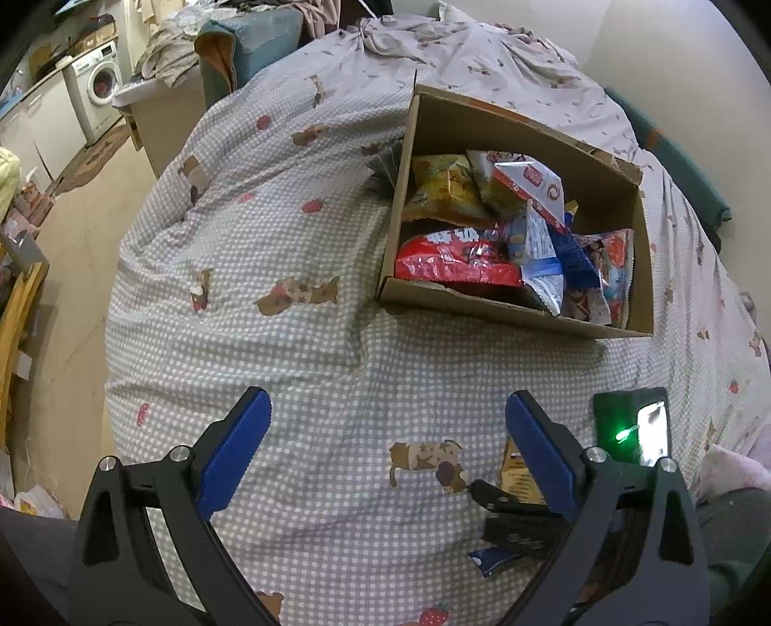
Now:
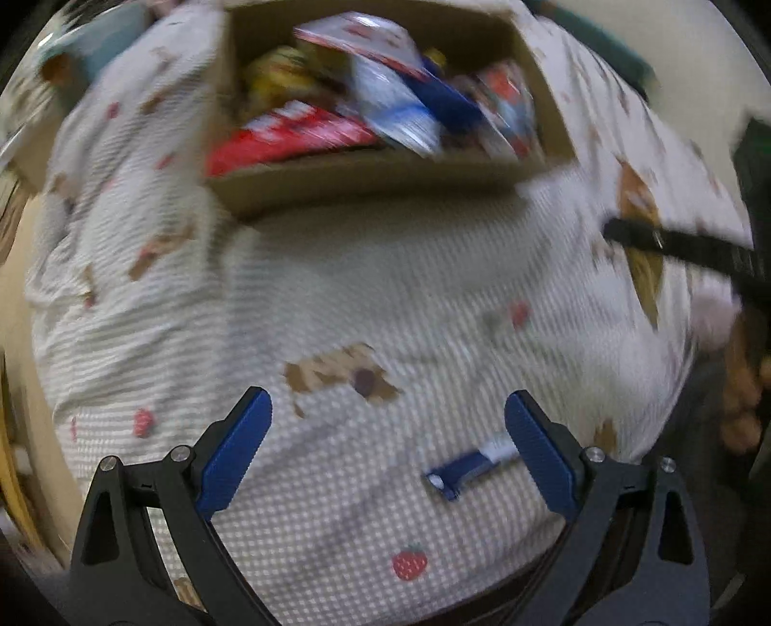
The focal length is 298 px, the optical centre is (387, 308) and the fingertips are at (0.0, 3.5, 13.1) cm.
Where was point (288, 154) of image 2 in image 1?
[460, 281]
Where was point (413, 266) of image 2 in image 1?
[509, 390]
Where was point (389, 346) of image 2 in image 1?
[473, 450]
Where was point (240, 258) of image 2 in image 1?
[379, 342]
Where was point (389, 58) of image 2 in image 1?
[545, 208]
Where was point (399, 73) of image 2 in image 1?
[548, 224]
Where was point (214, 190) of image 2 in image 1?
[383, 282]
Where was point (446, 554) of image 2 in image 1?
[464, 616]
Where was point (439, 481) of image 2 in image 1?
[478, 560]
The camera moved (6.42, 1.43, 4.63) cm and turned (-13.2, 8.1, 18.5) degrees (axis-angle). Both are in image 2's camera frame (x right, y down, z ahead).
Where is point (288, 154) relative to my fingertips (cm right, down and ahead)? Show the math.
Same point in image 1: (460, 281)
Lens distortion: too large to triangulate
Estimated depth ≈ 14.9 cm
Right of the camera ≈ -5.7 cm
Down from the camera ≈ -8.9 cm
Offset = (right, down, depth) - fingertips = (-5.7, -8.9, 14.9) - (0.0, 3.5, 13.1) = (-5.7, -12.4, 1.8) cm
Is that point where the fingertips would close? no
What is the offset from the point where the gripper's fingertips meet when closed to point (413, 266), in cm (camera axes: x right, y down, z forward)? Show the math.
Same point in image 1: (509, 390)
Lens distortion: too large to triangulate
Estimated depth ≈ 21.8 cm
Right of the camera = (x - centre x) * depth / focal length = (413 - 387) * 21.8 / 298 = 1.9 cm
Down from the camera = (y - centre y) * depth / focal length = (266 - 308) * 21.8 / 298 = -3.1 cm
Offset = (right, down, depth) - fingertips = (1.9, -3.1, 21.8) - (0.0, 3.5, 13.1) = (1.9, -6.6, 8.7) cm
Is that point where the fingertips would close? no
